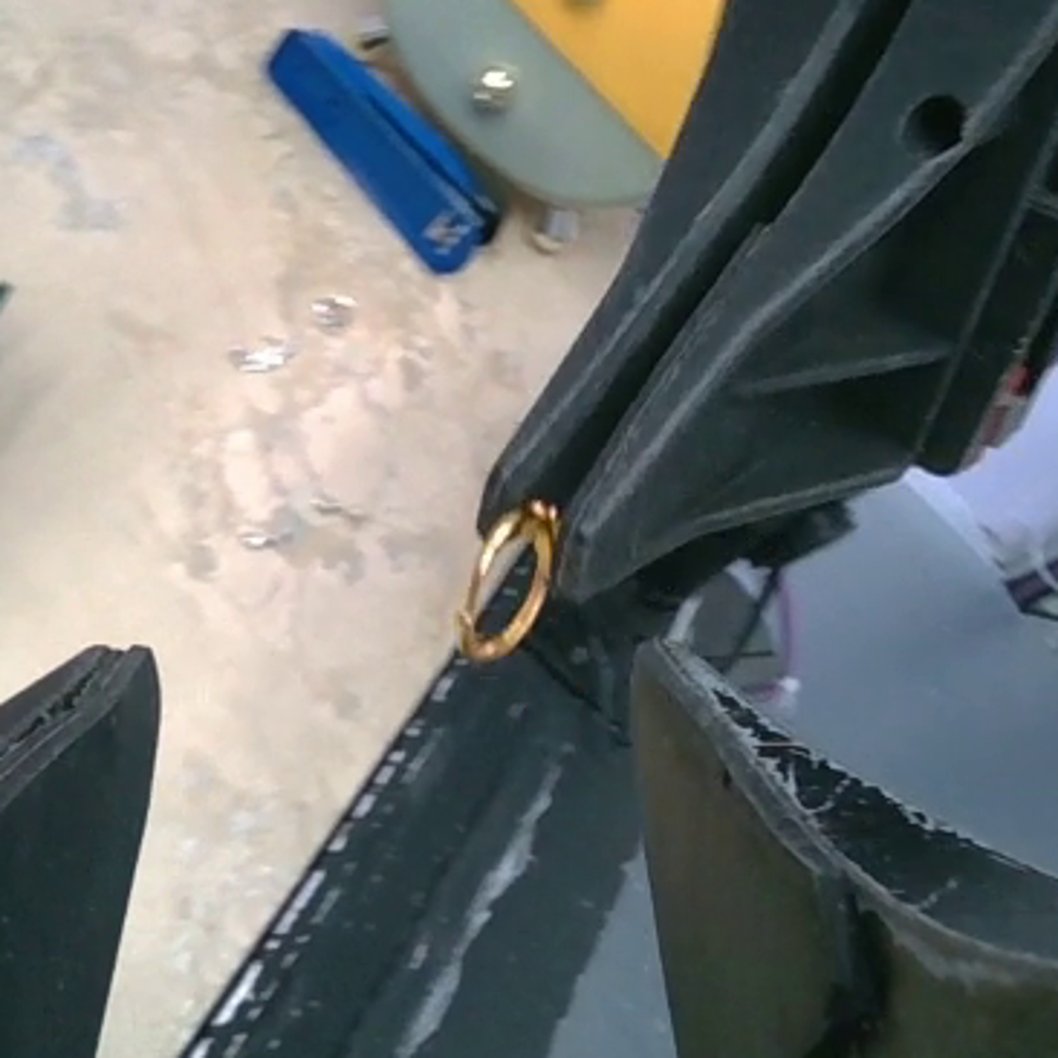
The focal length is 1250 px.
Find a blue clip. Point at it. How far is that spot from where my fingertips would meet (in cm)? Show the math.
Where the fingertips would meet: at (389, 670), depth: about 14.8 cm
Blue clip: at (406, 166), depth: about 65.4 cm
Forward = object depth - fingertip depth = 65.4 - 14.8 = 50.6 cm
Right of the fingertips: about -1.8 cm
Down from the fingertips: about -17.9 cm
Straight-line distance = sqrt(forward^2 + right^2 + down^2) = sqrt(50.6^2 + (-1.8)^2 + (-17.9)^2) = 53.7 cm
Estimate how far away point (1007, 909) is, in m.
0.07
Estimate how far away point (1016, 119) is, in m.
0.18
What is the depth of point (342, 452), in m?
0.56
